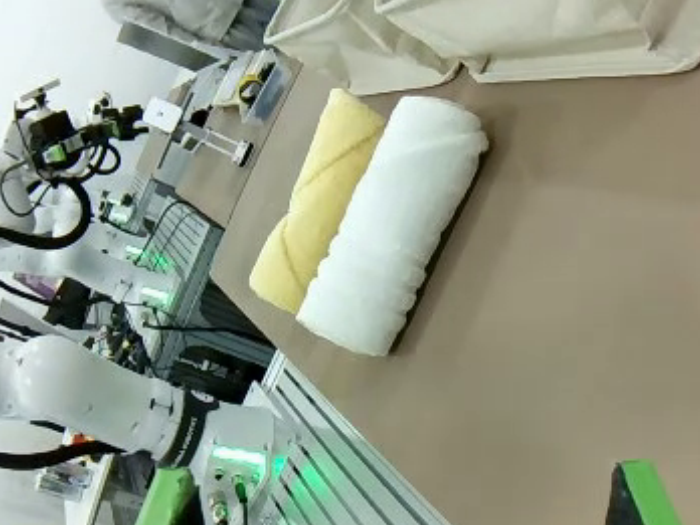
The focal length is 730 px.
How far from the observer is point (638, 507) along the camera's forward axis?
111 millimetres

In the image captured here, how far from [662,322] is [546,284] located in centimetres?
10.5

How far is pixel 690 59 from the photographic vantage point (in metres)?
0.396

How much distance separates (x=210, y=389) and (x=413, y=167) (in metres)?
1.703

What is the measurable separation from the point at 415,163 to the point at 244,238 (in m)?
0.581

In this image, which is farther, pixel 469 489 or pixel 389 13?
pixel 389 13

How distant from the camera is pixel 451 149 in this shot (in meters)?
0.547

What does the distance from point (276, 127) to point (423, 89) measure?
49.1cm

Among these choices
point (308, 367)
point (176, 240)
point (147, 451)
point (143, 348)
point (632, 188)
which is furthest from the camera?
point (176, 240)

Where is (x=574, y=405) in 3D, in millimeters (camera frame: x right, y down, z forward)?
(126, 80, 392)

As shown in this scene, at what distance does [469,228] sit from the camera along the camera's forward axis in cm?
56.0

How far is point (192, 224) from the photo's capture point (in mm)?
2457

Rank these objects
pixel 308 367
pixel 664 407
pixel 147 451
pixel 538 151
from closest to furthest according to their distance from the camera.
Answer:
pixel 664 407, pixel 538 151, pixel 308 367, pixel 147 451

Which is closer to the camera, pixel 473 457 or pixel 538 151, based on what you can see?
pixel 473 457

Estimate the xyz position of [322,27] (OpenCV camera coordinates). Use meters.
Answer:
(-0.030, -0.237, 0.709)

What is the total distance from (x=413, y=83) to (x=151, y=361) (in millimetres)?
1615

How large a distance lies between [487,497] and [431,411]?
0.096 metres

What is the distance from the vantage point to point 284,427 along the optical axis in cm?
106.4

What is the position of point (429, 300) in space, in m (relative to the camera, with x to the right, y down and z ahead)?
(0.062, 0.030, 0.568)

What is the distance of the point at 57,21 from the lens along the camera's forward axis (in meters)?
4.886

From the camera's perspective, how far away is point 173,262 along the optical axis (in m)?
2.422

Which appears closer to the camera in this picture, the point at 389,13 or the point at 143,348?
the point at 389,13

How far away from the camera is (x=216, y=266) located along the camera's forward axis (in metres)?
1.163
